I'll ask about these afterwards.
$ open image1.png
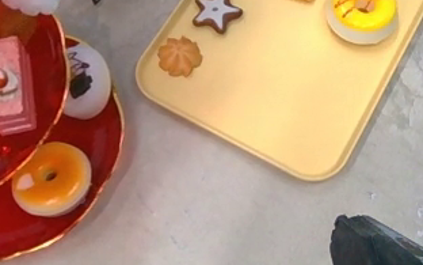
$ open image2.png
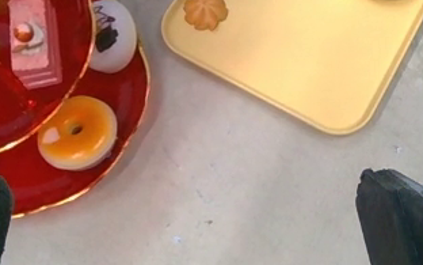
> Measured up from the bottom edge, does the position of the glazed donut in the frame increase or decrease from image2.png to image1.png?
decrease
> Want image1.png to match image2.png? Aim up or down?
down
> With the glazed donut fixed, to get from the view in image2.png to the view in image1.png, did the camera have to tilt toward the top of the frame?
yes
